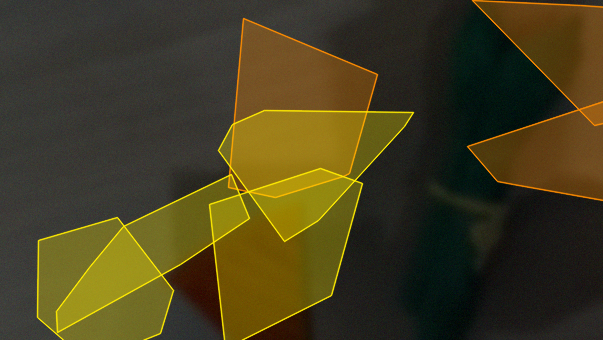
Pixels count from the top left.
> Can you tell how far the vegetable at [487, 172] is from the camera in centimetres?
19.7 centimetres
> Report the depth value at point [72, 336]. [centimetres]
23.5 centimetres
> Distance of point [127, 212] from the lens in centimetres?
22.2 centimetres
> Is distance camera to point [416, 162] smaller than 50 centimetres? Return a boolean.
True
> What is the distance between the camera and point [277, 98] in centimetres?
21.2 centimetres
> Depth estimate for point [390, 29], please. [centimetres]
20.6 centimetres
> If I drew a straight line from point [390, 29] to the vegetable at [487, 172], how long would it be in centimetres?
4.9 centimetres
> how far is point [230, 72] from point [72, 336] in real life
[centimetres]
10.2 centimetres
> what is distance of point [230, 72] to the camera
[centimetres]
21.0 centimetres
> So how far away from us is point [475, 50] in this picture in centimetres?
19.2 centimetres
